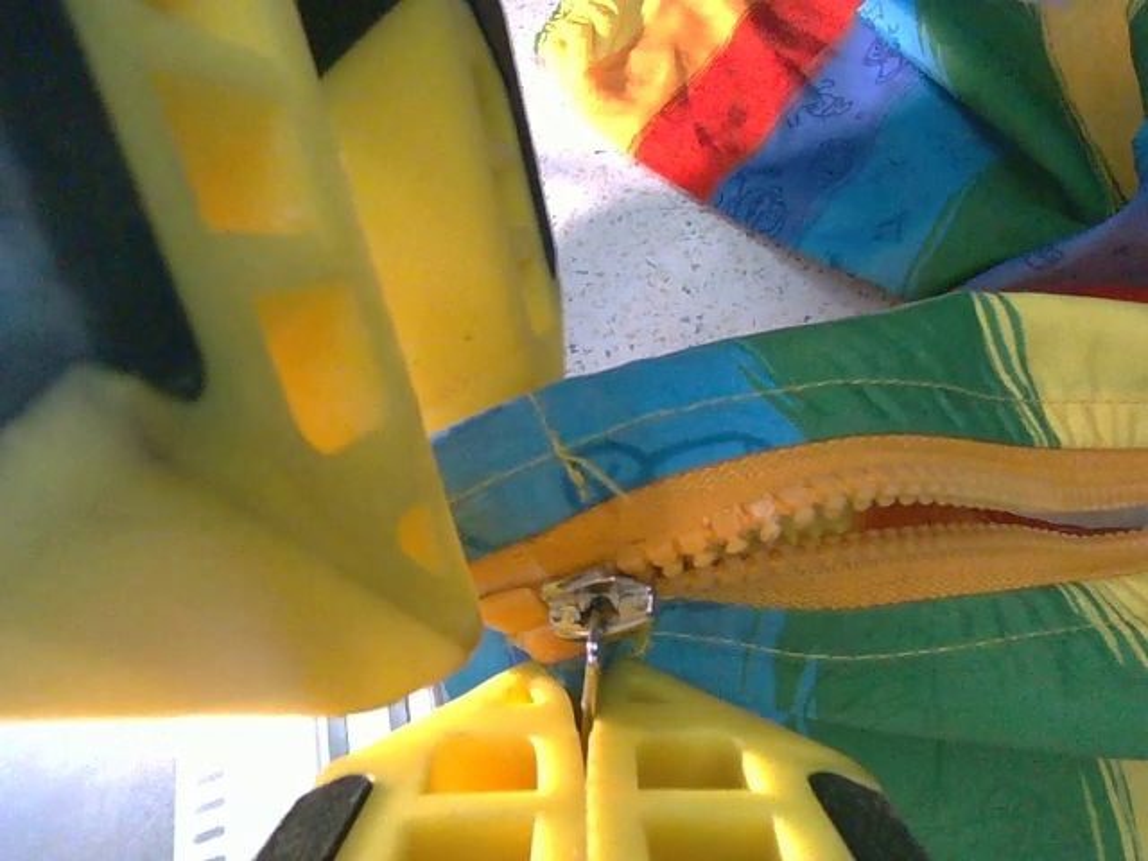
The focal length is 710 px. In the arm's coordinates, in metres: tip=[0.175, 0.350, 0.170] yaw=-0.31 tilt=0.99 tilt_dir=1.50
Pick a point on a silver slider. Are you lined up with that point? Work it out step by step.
Silver slider: pixel (601, 607)
Going straight down, the gripper lands at: (587, 698)
Error right in the image ≈ 0.009 m
Error up in the image ≈ 0.007 m
Image right, in the arm's axes = (cos(yaw), sin(yaw)) = (cos(-0.31), sin(-0.31)) = (0.952, -0.305)
Image up, in the arm's axes = (-sin(yaw), cos(yaw)) = (0.305, 0.952)
Move = error right × image right + error up × image up = 0.009 × (0.952, -0.305) + 0.007 × (0.305, 0.952) = (0.011, 0.004) m
New position = tip + move = (0.175, 0.350) + (0.011, 0.004) = (0.186, 0.354) m
Distance to move = √(0.011² + 0.004²) = 0.012 m
Lined up (within 0.02 m)? 0.012 < 0.02, so yes
